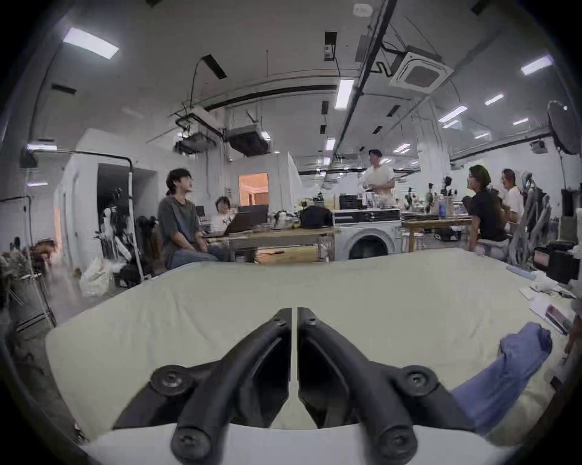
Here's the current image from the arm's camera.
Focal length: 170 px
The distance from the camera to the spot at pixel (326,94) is 194.2 inches.
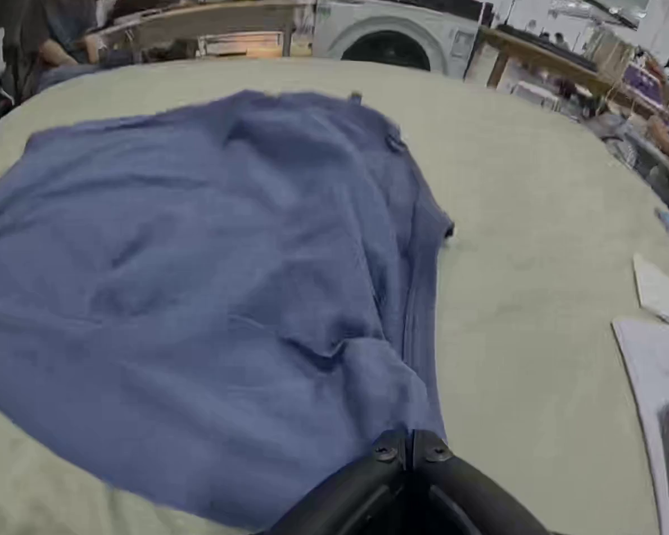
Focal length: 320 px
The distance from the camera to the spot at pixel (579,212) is 11.9 inches.
